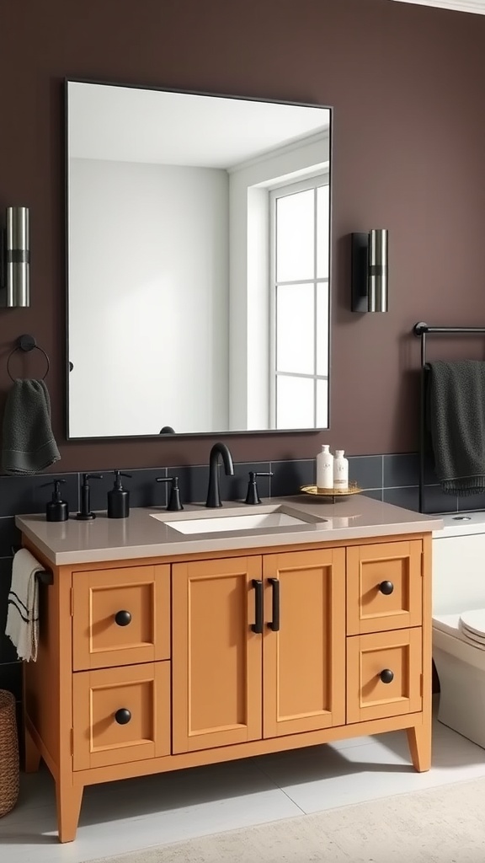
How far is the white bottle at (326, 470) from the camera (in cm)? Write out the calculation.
Edges: (325, 445), (324, 489)
Real size ≈ 14.3 cm
Size in the image = sqrt((325 - 324)^2 + (489 - 445)^2) = 44 px
Focal length ≈ 970 px
Distance = focal length * real size / size in the image = 970 * 14.3 / 44 = 315.2 cm
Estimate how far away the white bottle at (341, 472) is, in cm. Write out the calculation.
Edges: (341, 449), (341, 490)
Real size ≈ 13.0 cm
Size in the image = 490 - 449 = 41 px
Distance = focal length * real size / size in the image = 970 * 13.0 / 41 = 307.6 cm
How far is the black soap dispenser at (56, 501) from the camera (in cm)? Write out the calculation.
Edges: (57, 479), (57, 522)
Real size ≈ 12.2 cm
Size in the image = 522 - 479 = 43 px
Distance = focal length * real size / size in the image = 970 * 12.2 / 43 = 275.2 cm
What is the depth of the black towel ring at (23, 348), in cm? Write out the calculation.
Edges: (14, 341), (14, 381)
Real size ≈ 11.8 cm
Size in the image = 381 - 341 = 40 px
Distance = focal length * real size / size in the image = 970 * 11.8 / 40 = 286.1 cm
